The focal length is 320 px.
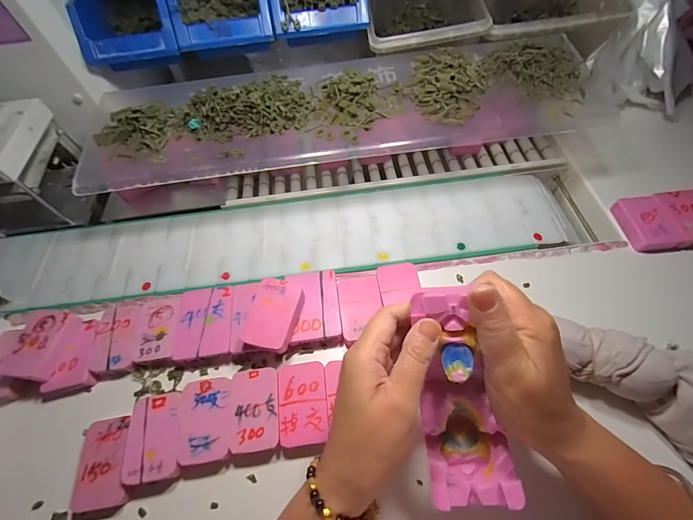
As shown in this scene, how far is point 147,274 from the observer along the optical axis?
39.9 cm

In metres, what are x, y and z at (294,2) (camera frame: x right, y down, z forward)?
(-0.069, -0.342, 0.430)

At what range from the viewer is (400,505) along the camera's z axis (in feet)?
0.90

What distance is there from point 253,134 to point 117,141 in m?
0.16

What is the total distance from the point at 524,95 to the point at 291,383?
0.41 metres

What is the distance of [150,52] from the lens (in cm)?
42.1

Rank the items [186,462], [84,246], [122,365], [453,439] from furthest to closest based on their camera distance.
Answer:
[84,246] > [122,365] > [186,462] > [453,439]

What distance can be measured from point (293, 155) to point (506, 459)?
1.114ft

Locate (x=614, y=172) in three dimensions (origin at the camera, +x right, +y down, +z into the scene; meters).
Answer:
(0.377, -0.123, 0.455)

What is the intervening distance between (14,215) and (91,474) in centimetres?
40.9

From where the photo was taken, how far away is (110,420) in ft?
1.01

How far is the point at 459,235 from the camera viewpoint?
1.313 ft

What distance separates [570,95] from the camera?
379 mm

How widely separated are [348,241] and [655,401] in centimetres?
33.1

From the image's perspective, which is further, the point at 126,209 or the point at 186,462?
the point at 126,209

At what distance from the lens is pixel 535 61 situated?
0.39 metres

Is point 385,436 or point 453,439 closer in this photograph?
point 385,436

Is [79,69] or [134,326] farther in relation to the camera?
[79,69]

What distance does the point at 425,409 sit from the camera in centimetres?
23.1

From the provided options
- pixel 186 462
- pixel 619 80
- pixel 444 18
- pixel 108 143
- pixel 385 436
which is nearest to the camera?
pixel 385 436

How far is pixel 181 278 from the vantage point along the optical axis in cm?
39.5

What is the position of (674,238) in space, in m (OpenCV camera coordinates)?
(0.377, -0.024, 0.372)

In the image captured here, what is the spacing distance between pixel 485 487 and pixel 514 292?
0.14 m
